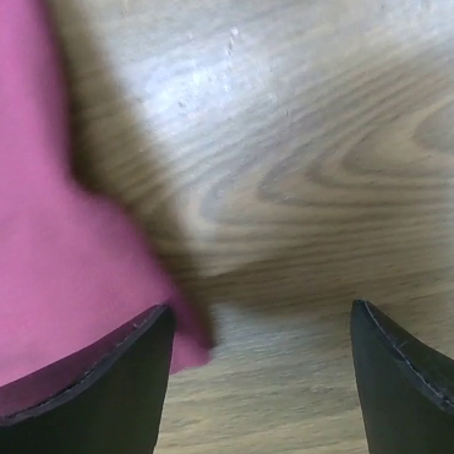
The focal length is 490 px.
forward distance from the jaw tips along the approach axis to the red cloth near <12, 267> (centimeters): 3
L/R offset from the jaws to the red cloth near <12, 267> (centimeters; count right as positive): -9
